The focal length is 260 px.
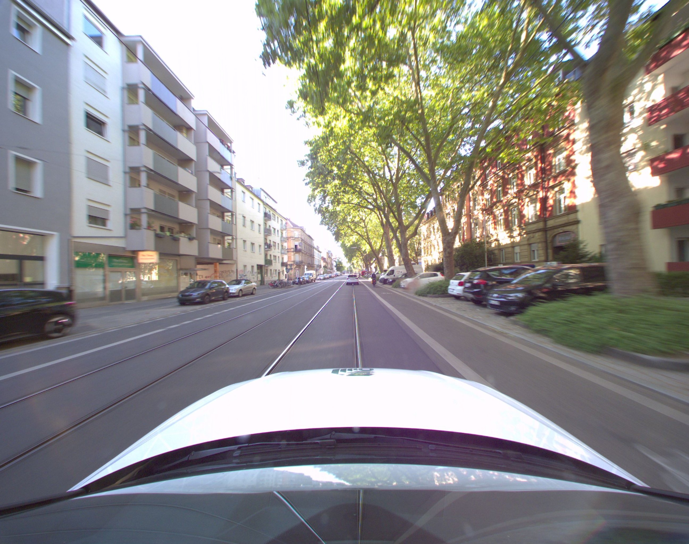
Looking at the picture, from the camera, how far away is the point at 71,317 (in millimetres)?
8215

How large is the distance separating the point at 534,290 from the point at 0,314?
14.6 meters

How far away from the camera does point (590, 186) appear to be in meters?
6.51

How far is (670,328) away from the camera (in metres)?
4.53

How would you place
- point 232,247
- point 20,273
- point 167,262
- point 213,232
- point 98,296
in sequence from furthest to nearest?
point 232,247
point 213,232
point 167,262
point 98,296
point 20,273

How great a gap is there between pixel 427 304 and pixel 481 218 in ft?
85.6

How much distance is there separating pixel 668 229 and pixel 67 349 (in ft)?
83.3

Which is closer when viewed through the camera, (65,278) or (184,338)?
(184,338)

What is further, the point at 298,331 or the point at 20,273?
the point at 20,273

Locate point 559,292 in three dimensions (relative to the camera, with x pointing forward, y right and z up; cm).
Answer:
(796, 648, -66)

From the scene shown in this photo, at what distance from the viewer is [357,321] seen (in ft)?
26.8

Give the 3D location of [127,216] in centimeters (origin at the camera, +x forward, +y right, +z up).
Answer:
(1717, -1476, 353)

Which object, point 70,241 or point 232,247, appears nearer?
point 70,241

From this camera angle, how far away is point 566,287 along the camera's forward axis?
8006 millimetres

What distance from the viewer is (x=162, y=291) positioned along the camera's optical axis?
2061 centimetres

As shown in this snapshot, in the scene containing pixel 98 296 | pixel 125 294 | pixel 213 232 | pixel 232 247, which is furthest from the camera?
pixel 232 247

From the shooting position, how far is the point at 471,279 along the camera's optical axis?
1110cm

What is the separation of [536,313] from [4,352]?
13.4 m

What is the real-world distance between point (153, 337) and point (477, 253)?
28.6 metres

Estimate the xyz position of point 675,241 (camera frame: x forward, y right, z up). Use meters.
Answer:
(14.40, 18.23, 1.62)

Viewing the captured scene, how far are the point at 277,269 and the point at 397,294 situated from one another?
37959 mm

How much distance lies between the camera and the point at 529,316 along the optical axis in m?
6.61

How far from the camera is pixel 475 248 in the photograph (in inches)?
1125
